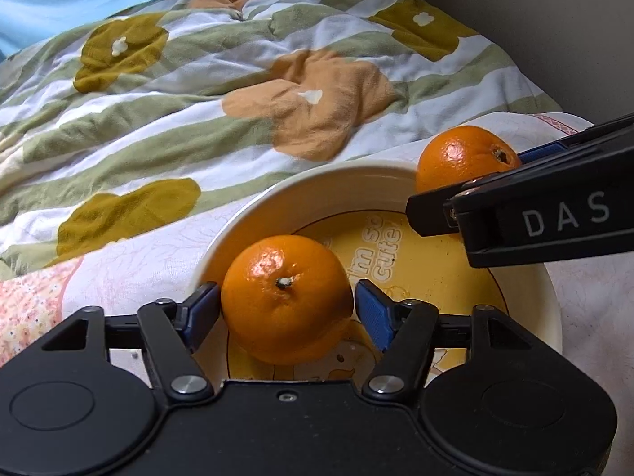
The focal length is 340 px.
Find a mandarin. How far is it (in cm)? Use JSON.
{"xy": [286, 298], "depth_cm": 13.3}
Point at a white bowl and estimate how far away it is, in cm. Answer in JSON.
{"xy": [320, 181], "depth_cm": 19.3}
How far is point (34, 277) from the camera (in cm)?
23.6
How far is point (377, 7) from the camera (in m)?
0.710
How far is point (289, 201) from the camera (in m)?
0.192
